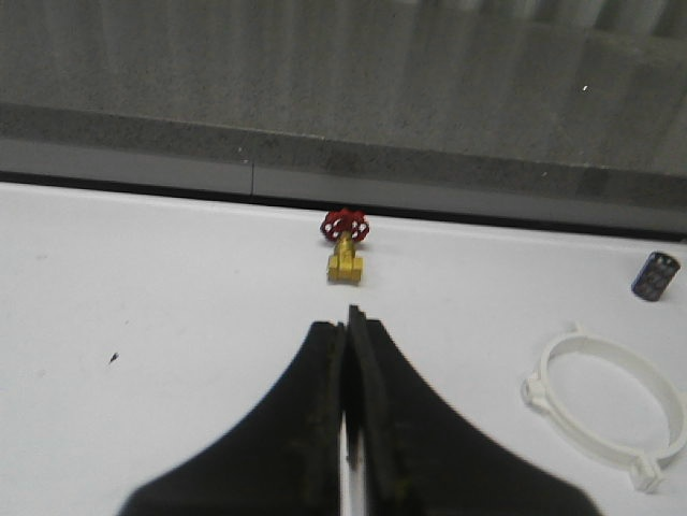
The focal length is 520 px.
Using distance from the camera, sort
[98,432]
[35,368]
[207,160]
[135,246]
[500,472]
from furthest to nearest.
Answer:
[207,160]
[135,246]
[35,368]
[98,432]
[500,472]

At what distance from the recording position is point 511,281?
56.2cm

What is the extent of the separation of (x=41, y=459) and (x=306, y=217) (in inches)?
13.59

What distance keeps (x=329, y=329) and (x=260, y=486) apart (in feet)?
0.188

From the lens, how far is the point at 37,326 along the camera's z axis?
0.439m

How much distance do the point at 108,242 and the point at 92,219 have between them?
0.044 meters

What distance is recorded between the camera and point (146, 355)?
0.429 metres

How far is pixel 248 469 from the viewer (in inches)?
2.53

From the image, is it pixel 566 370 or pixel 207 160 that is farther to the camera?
pixel 207 160

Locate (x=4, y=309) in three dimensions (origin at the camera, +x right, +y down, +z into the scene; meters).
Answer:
(-0.287, 0.063, 0.449)

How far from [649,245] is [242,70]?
551 millimetres

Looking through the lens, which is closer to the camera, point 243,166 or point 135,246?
point 135,246

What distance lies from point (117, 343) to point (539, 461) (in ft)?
1.127

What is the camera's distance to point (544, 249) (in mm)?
615

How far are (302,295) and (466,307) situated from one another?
0.162m

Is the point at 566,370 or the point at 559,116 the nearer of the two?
the point at 566,370

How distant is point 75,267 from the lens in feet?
1.640

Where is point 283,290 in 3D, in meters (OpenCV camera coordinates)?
(-0.059, 0.055, 0.509)

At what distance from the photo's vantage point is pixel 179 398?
15.80 inches

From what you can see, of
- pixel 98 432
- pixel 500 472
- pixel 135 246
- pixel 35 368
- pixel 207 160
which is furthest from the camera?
pixel 207 160

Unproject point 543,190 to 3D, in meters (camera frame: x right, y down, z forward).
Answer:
(0.227, -0.049, 0.603)

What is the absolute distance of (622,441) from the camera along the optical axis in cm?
41.9

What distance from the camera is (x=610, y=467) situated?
1.314 ft
